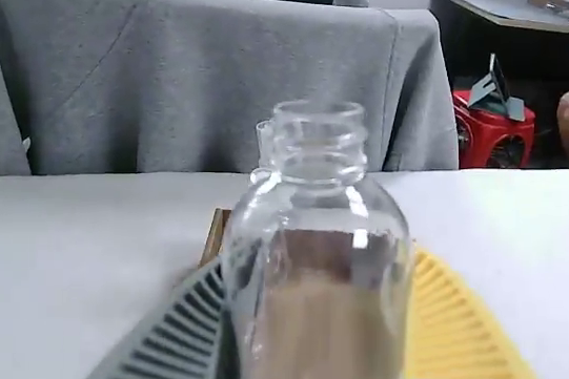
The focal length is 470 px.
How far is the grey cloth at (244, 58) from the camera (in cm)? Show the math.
Actual size: about 43.5 cm
Edge pixels: (14, 61), (442, 57)
Size in pixels = sqrt((442 - 14)^2 + (61 - 57)^2) = 428 px
Depth = focal length * actual size / size in pixels = 470 * 43.5 / 428 = 47.8 cm
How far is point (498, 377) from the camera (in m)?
0.08
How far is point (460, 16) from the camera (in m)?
2.19
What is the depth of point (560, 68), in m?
2.11
